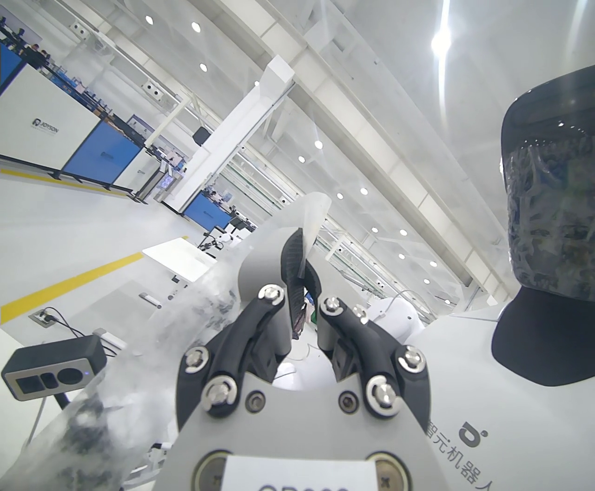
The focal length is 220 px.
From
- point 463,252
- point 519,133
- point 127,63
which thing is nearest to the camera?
point 519,133

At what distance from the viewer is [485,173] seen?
654.0cm

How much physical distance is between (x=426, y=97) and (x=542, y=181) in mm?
8126

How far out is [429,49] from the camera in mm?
5396

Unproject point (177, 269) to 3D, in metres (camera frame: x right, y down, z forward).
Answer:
(-0.785, 0.150, 1.356)

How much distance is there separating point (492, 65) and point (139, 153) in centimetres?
791.5

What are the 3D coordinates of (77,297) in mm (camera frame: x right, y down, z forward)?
(-1617, 375, 1489)

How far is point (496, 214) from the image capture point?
23.638 ft

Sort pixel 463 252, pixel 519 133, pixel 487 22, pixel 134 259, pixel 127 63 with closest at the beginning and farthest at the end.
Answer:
pixel 519 133, pixel 134 259, pixel 487 22, pixel 127 63, pixel 463 252

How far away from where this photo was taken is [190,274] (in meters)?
1.424

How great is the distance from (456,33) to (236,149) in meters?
6.499

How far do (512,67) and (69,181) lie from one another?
8.723 m

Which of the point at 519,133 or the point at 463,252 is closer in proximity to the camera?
the point at 519,133

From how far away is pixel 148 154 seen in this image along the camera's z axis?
4345mm

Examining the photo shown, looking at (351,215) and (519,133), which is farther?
(351,215)

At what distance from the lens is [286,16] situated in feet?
21.197

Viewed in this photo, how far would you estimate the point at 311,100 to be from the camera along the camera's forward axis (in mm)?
7485

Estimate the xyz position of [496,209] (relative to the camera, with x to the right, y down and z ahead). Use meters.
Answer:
(6.368, -1.183, 7.077)

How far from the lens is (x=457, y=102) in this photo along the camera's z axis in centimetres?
578.4

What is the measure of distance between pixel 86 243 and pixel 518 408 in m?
3.128

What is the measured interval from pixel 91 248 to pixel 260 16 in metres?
7.813

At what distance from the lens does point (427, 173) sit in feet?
25.236

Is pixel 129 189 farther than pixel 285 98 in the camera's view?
No
